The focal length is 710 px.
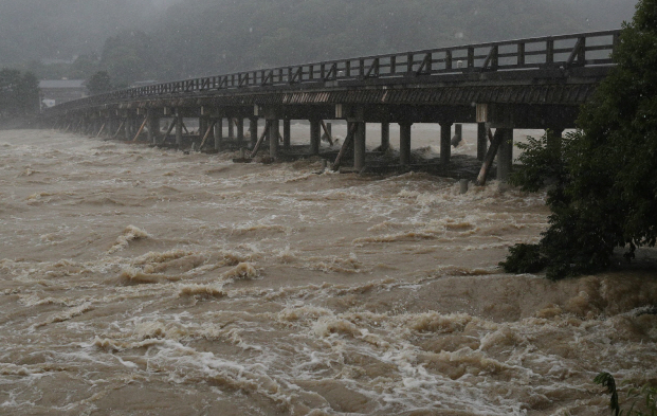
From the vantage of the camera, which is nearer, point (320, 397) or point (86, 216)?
point (320, 397)

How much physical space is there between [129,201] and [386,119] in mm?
10649

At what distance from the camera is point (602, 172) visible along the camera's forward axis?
32.2 ft

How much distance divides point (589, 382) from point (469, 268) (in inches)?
159

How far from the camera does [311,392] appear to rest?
7404mm

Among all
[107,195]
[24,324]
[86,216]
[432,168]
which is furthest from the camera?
[432,168]

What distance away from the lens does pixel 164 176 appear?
28.0 metres

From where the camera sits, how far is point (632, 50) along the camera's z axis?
31.8 feet

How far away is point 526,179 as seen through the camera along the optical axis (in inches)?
437

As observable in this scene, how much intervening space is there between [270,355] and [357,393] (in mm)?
1399

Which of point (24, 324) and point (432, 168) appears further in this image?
point (432, 168)

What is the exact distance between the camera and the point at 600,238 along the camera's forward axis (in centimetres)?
1019

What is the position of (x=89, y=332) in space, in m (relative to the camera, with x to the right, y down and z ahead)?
(-3.06, 1.60, 9.11)

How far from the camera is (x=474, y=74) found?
18675mm

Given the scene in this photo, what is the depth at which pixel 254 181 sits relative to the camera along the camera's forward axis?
25.5 m

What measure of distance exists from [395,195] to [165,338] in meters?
12.2

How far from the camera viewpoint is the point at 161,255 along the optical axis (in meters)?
12.8

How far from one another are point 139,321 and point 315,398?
3.31 meters

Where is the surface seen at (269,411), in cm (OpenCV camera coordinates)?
(-59, 201, 706)

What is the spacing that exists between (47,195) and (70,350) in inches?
541

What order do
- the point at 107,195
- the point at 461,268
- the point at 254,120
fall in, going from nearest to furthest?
the point at 461,268 → the point at 107,195 → the point at 254,120

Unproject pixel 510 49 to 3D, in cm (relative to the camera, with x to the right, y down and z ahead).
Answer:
(1678, -1463, 6583)

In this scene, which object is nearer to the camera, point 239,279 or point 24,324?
point 24,324
